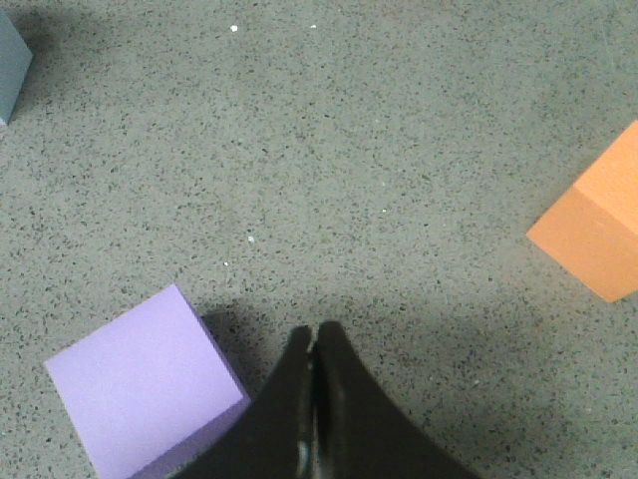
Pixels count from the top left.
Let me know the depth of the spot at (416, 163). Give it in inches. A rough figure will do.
Estimated at 13 in.

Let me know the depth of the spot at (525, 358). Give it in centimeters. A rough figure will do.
The depth is 27 cm.

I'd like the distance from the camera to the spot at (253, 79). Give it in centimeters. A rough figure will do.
Roughly 34 cm from the viewpoint.

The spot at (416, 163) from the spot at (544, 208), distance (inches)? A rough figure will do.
It comes to 3 in.

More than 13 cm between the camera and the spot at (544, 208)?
Yes.

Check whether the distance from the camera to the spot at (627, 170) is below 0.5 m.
Yes.

